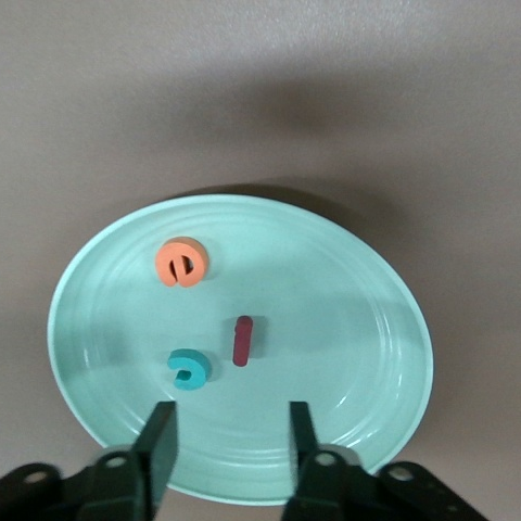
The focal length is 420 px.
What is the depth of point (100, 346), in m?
0.231
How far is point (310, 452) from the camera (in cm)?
12.2
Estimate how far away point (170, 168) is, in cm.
19.7
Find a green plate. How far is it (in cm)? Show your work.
Pixel: (375, 326)
Edge pixels: (79, 252), (404, 446)
Apparent size = sqrt((404 - 79)^2 + (446 - 252)^2) = 378 px
True size: about 19.2 cm
Distance from the camera = focal length * true size / apparent size = 420 * 19.2 / 378 = 21.3 cm
